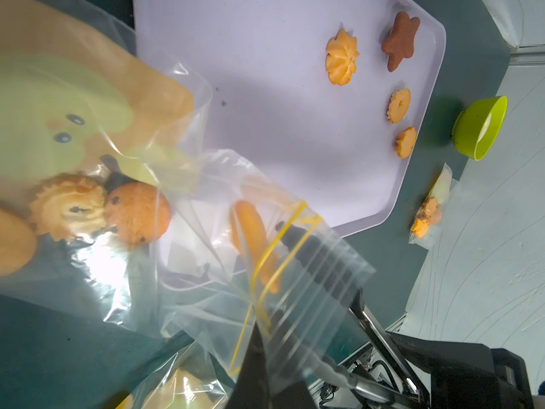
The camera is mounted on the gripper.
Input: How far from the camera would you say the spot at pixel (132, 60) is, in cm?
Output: 13.1 cm
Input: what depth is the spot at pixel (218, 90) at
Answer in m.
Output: 0.169 m
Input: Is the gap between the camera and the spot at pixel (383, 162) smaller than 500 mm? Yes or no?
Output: Yes
